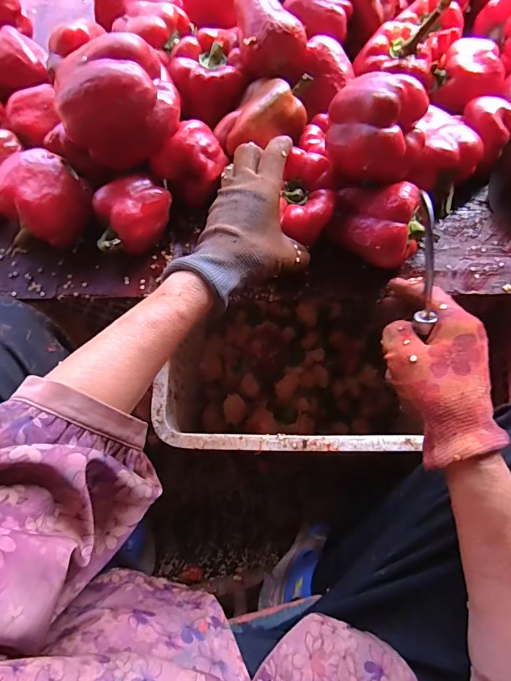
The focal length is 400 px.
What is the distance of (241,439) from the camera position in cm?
42.7

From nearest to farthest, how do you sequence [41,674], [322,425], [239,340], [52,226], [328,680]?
[41,674] < [328,680] < [52,226] < [322,425] < [239,340]

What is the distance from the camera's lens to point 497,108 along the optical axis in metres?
0.415

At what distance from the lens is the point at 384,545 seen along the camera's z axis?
0.377 m

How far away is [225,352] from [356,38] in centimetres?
46.3

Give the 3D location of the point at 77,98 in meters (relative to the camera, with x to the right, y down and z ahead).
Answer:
(-0.148, -0.201, 0.336)

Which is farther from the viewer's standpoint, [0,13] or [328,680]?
[0,13]

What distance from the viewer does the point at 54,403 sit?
0.845ft

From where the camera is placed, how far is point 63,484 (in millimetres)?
240

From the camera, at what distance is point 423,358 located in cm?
28.2

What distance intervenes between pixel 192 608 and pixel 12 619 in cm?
14.9

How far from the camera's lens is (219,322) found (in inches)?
29.11

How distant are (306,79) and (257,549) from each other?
2.151 ft

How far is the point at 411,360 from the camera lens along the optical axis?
282 mm

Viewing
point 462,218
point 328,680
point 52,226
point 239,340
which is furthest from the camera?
point 239,340

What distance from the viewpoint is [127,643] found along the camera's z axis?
0.255 meters

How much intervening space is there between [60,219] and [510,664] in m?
0.490

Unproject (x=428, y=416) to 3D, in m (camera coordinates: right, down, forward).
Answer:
(0.119, 0.052, 0.278)

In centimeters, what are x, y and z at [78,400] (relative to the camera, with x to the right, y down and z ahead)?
(-11.5, 3.9, 26.3)

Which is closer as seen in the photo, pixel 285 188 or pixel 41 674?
pixel 41 674

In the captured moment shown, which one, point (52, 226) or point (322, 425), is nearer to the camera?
point (52, 226)

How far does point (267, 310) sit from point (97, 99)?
46.2 centimetres

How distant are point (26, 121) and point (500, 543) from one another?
1.812ft
